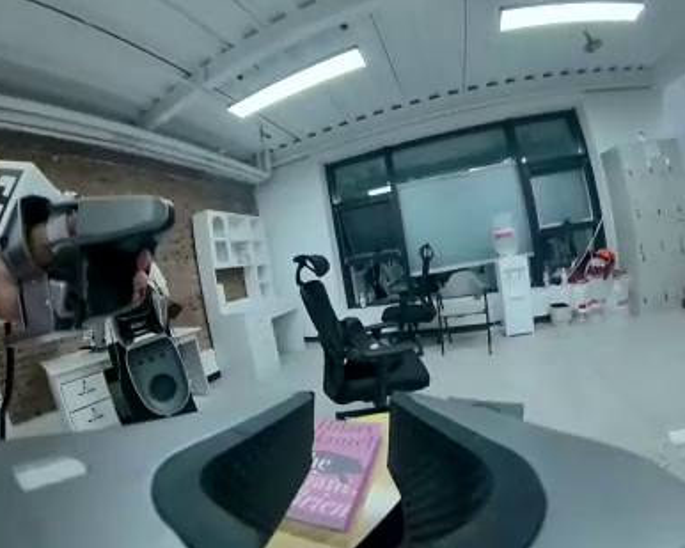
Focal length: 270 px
**Range to the point at 543,300 (centimetres)?**
Approximately 262 cm

**Range to the pink book located at 341,479 (centimetres)?**
Approximately 38 cm

**Does the point at 233,128 fall at a range of less than 500 cm from the camera? (Y/N)**
Y

**What depth would a depth sensor at the camera report for the point at 222,313 (centimetres)?**
Approximately 274 cm

